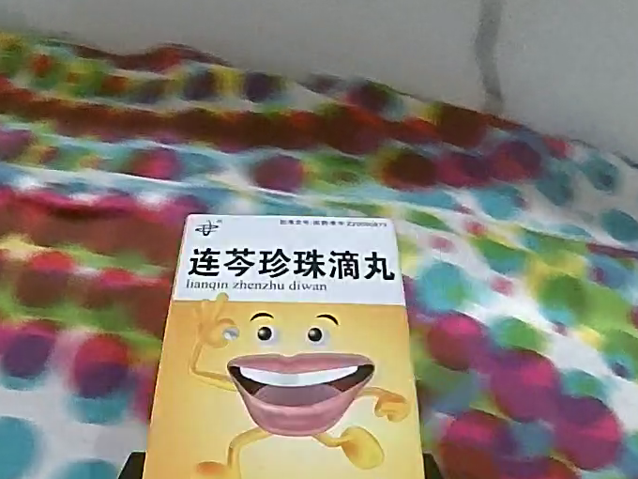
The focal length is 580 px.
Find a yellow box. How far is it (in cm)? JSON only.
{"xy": [283, 447], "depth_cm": 10.1}
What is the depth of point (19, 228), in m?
0.236
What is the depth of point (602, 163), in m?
0.266
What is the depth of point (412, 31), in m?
0.267
